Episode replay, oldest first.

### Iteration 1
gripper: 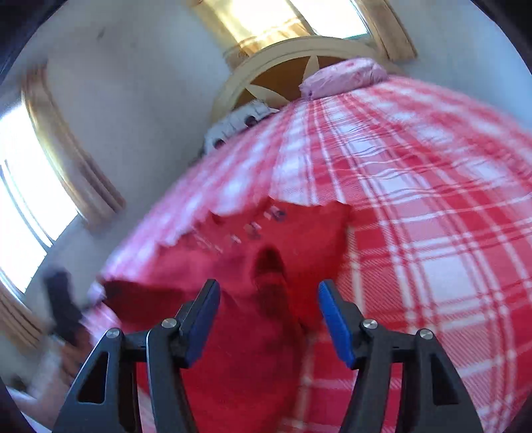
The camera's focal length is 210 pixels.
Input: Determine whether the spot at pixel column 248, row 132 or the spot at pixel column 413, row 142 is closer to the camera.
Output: The spot at pixel column 413, row 142 is closer to the camera.
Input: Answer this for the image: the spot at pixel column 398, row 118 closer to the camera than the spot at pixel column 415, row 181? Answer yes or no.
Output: no

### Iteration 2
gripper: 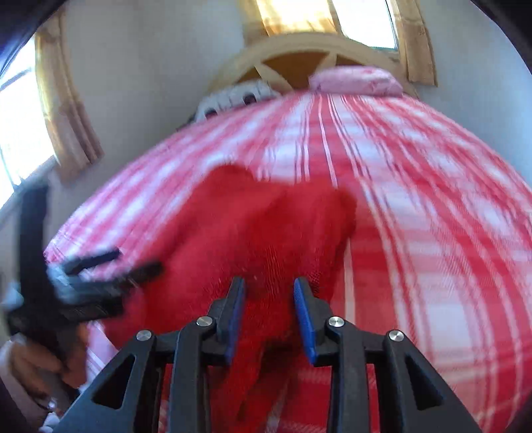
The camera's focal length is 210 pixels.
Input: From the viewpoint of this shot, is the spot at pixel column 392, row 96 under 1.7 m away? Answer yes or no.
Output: yes
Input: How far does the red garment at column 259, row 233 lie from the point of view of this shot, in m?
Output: About 0.156 m from the camera.
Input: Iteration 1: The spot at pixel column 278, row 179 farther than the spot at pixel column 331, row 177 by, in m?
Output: Estimated 0.101 m.
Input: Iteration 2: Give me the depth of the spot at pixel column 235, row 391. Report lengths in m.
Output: Looks like 0.086 m.
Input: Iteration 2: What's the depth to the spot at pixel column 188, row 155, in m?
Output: 0.566 m, roughly.
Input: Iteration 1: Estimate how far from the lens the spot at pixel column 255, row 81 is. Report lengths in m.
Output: I'd say 1.397 m.
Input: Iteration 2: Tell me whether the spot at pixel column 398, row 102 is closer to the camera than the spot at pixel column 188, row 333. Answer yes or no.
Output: no
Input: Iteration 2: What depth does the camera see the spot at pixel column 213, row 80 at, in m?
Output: Looks like 1.416 m.
